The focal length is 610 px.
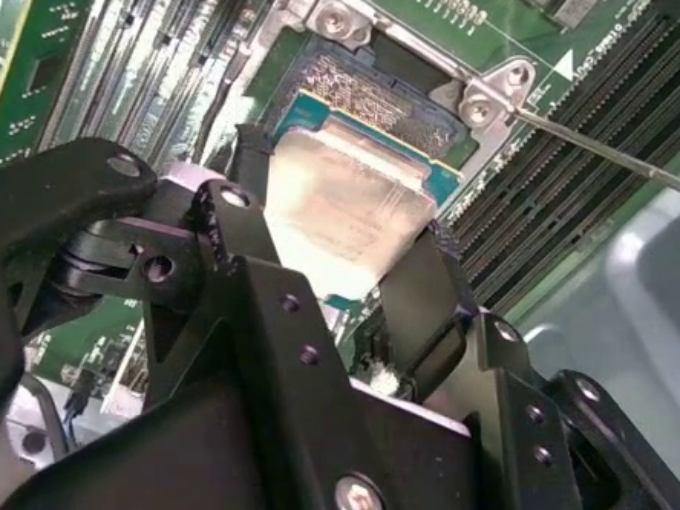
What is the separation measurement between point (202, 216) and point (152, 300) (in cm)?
1.7

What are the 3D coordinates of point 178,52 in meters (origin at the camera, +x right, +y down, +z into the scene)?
(-0.042, -0.053, 0.156)

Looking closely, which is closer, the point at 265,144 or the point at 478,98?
the point at 265,144

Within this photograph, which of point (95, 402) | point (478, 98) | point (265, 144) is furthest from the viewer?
point (95, 402)

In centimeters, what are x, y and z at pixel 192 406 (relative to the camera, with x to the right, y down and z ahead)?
(-1.7, 1.8, 7.1)

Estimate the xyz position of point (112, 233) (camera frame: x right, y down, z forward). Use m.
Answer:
(-0.036, -0.003, 0.095)

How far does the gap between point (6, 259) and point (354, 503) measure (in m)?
0.05

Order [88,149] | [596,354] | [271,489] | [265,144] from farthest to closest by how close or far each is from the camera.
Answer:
1. [596,354]
2. [265,144]
3. [88,149]
4. [271,489]

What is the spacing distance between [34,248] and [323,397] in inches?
1.67

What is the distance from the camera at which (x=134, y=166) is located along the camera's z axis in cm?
10.2

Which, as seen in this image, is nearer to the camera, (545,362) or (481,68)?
(481,68)

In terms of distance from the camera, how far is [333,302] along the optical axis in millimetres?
164

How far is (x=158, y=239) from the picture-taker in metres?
0.10

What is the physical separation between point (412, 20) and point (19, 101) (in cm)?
9.9

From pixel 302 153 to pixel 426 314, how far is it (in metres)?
0.04

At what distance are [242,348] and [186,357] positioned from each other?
0.062 ft

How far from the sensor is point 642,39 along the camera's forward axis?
0.16 meters

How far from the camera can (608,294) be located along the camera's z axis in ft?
0.64

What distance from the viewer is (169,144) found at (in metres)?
0.17

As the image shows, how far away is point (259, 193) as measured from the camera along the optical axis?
4.73 inches

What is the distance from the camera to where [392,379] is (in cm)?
21.3

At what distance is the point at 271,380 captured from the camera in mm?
72

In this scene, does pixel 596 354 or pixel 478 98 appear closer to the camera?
pixel 478 98
